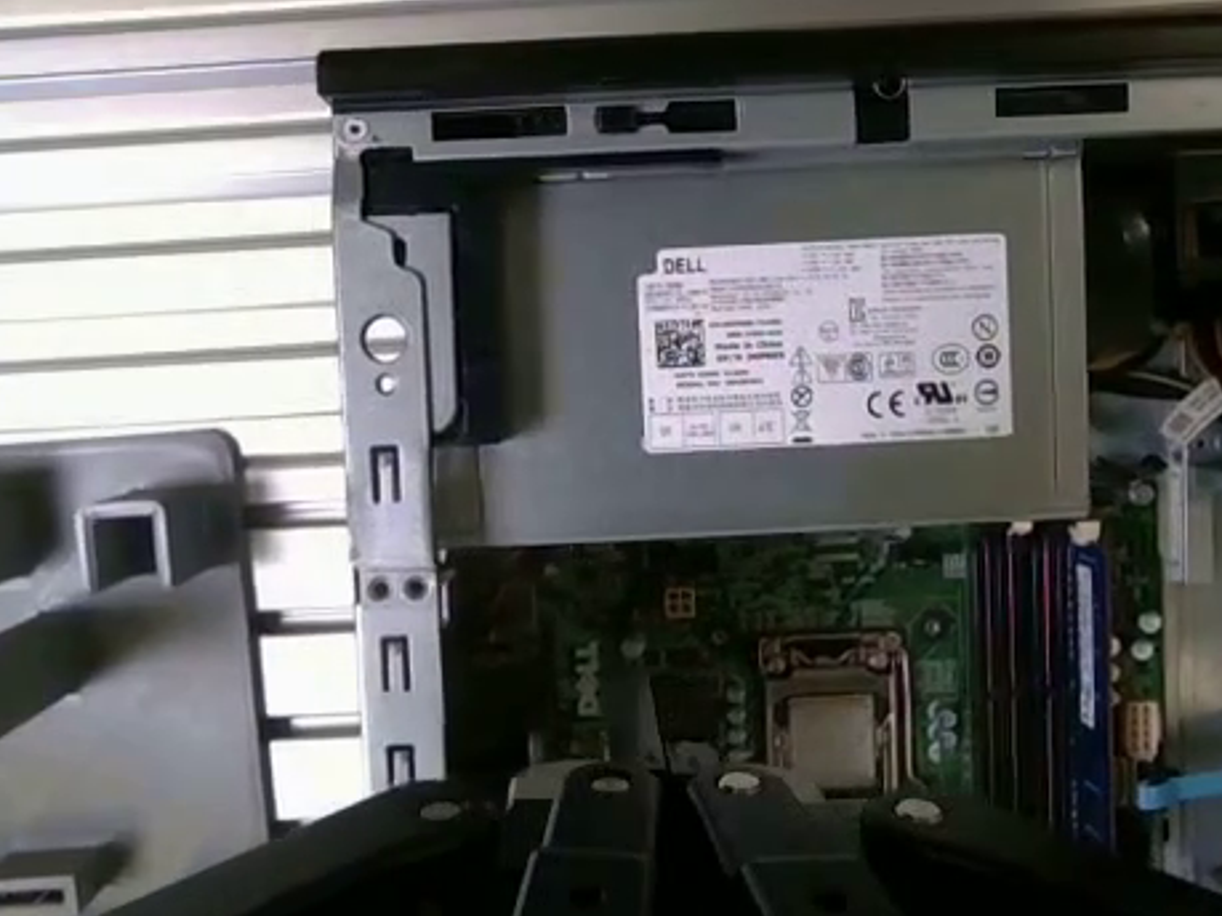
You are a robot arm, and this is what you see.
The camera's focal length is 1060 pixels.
Question: What's the camera depth reading for the white label at pixel [823, 342]? Answer in a sentence. (Use "none" if it's out of view.)
Answer: It's 22.1 cm away.

